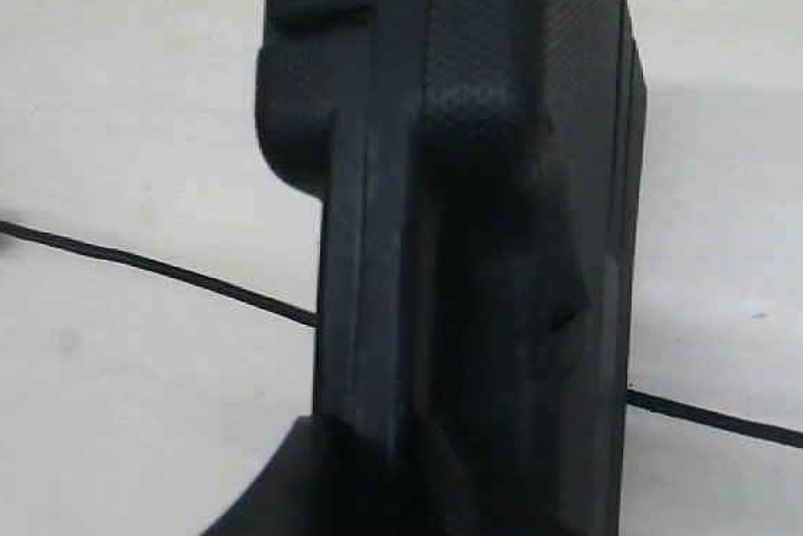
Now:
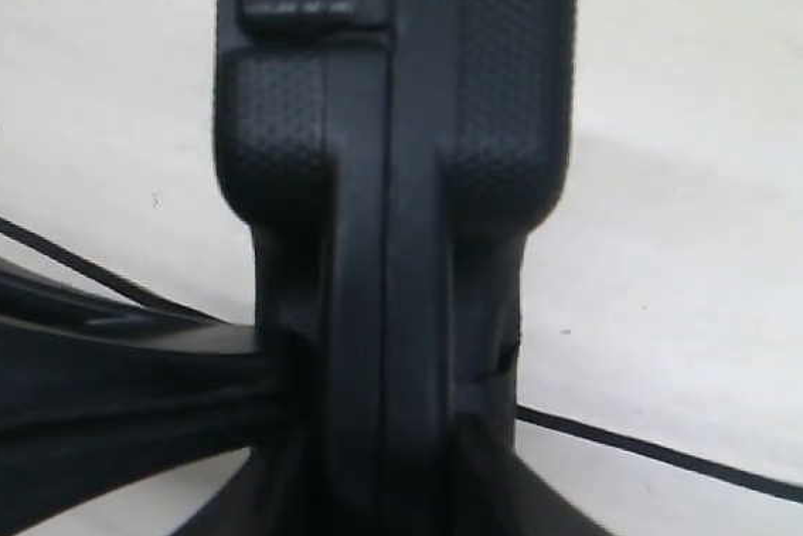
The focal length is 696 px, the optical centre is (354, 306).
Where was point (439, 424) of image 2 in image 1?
moved
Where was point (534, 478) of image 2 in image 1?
on the gripper
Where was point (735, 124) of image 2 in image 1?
out of view
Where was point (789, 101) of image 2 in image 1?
out of view
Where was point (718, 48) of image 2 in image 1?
out of view
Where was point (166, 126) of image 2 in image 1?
hidden
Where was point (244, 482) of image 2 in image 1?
on the gripper
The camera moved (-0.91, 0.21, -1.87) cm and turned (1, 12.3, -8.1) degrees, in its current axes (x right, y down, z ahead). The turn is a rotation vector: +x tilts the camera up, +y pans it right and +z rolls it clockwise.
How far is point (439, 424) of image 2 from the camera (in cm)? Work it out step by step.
Match in image 1: it moved, so can't triangulate
Estimated depth ≈ 10.2 cm
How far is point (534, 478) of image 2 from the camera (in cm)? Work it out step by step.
Match in image 1: it moves with the camera, so can't triangulate
Estimated depth ≈ 9.3 cm
